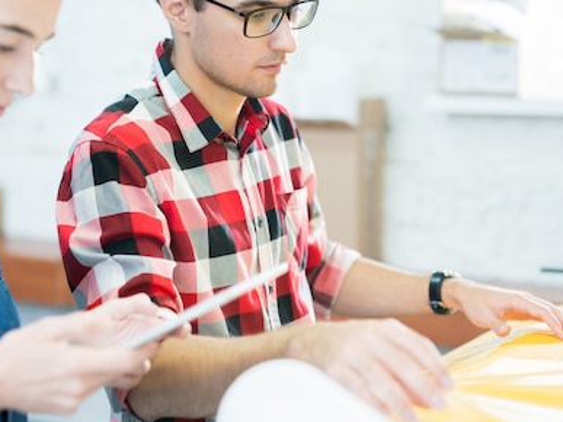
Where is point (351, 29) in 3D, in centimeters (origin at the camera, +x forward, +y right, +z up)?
(307, 21, 54)

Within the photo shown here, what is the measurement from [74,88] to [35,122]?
214 millimetres

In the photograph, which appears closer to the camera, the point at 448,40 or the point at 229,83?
the point at 229,83

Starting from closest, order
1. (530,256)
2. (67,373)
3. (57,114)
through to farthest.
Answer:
(67,373)
(530,256)
(57,114)

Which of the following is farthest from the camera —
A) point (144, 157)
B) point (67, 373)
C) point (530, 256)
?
point (530, 256)

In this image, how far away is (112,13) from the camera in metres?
3.45

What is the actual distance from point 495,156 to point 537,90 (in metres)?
0.22

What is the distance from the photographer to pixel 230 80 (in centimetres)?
161

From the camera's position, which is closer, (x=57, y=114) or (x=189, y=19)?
(x=189, y=19)

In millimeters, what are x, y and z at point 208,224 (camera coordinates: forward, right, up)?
(1531, -107, -20)

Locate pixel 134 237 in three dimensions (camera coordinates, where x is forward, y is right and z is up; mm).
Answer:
(1390, -197, -36)

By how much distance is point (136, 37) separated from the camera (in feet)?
11.2

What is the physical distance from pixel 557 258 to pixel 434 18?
76 centimetres

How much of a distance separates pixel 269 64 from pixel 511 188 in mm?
1473

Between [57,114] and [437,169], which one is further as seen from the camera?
[57,114]

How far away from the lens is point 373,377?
0.99 metres

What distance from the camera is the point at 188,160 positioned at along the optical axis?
1557 mm

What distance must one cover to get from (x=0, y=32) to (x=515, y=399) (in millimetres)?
671

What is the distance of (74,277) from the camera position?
56.0 inches

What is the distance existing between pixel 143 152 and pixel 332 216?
156 cm

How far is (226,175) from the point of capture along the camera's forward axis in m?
1.61

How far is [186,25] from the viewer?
5.42ft

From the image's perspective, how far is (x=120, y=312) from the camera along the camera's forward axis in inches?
39.5
